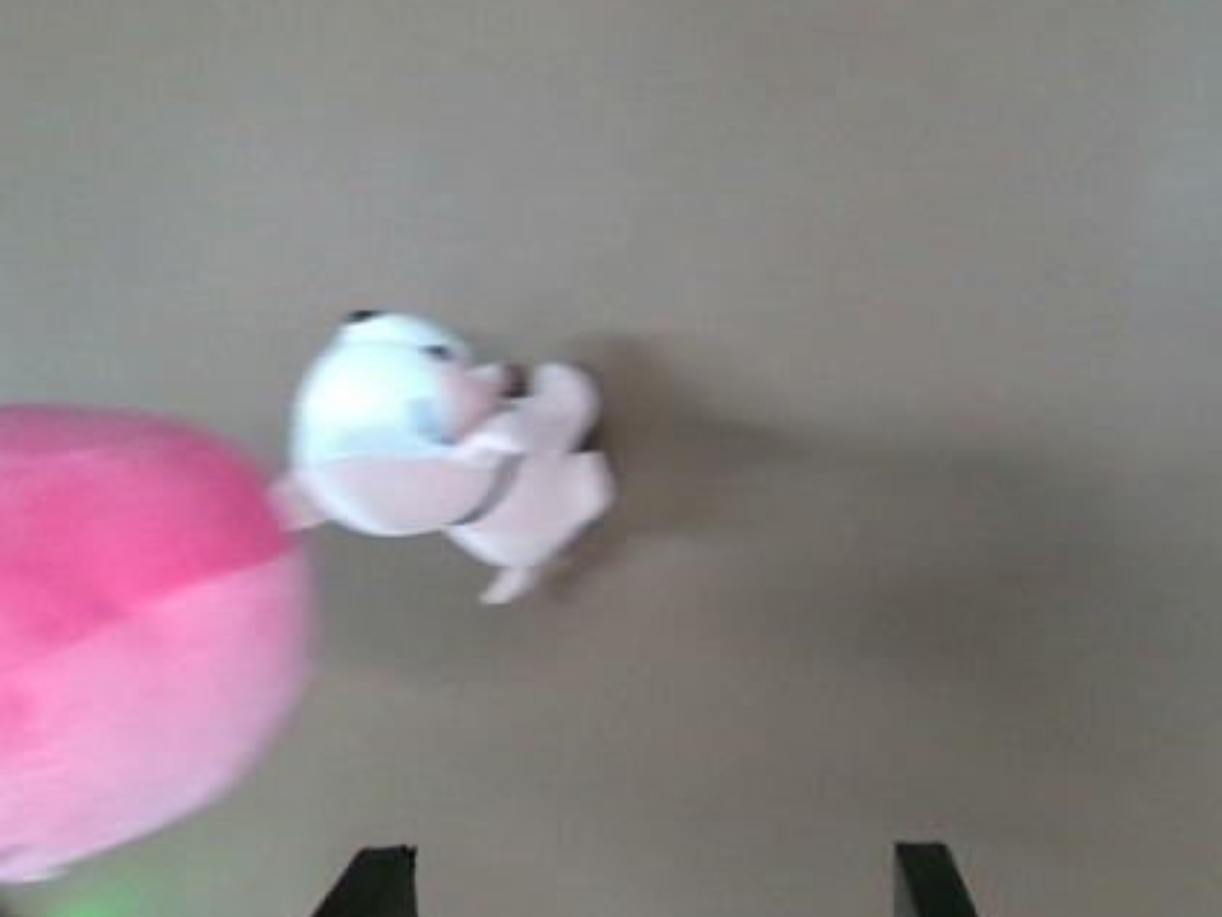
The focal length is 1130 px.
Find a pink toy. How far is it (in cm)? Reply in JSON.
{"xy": [53, 602], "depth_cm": 28.5}
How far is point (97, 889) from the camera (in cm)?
94.5
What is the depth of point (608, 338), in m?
0.662
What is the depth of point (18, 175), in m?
0.834
